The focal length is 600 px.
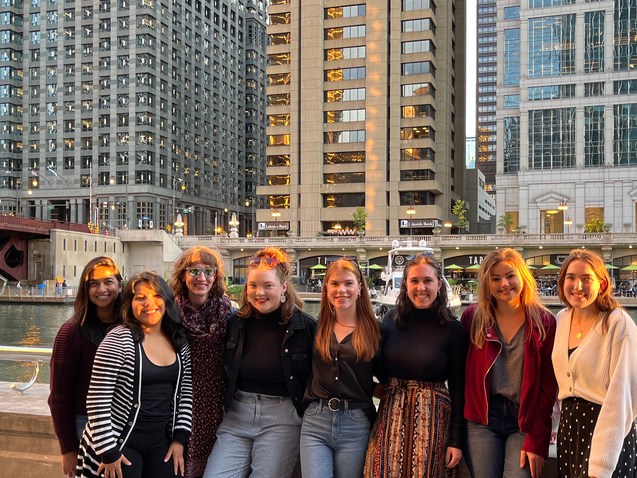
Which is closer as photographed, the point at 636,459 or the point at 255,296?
the point at 636,459

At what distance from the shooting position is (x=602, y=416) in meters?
2.75

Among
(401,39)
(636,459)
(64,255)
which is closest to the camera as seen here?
(636,459)

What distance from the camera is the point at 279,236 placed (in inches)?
2899

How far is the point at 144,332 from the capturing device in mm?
3505

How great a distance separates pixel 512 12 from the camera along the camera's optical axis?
70.6 m

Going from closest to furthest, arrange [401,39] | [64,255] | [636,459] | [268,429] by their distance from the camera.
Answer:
1. [636,459]
2. [268,429]
3. [64,255]
4. [401,39]

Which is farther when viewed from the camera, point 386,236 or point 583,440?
point 386,236

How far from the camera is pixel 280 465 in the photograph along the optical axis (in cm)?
358

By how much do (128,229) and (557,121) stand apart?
53.7 meters

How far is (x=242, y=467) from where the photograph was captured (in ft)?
11.8

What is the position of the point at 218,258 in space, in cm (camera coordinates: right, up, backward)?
(-64, -13, -393)

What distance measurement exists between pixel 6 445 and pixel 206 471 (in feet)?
6.19

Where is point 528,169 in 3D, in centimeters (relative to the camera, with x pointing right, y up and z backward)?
(2340, 771, -6606)

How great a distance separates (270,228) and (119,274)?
71.8 metres

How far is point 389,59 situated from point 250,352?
243ft

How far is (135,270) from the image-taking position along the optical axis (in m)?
70.8

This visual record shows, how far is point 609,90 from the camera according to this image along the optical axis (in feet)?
204

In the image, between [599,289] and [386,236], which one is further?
[386,236]

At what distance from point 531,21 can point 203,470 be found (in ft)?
233

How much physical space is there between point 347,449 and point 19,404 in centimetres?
282

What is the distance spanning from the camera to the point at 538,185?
65.6 meters

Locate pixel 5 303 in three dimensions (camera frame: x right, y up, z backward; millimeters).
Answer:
(-24304, -5073, -48488)
